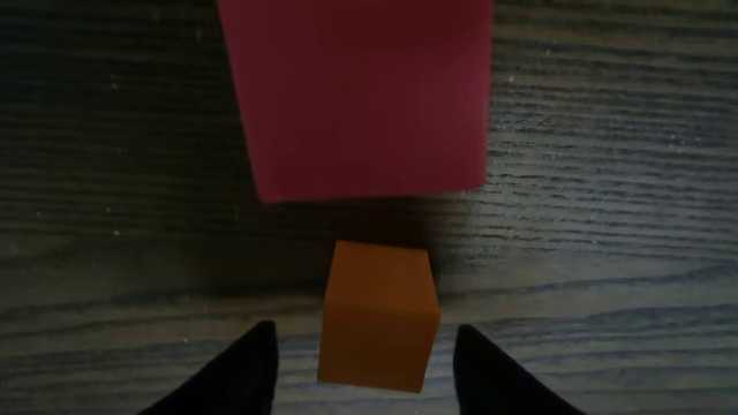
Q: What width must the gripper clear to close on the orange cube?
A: 0.025 m
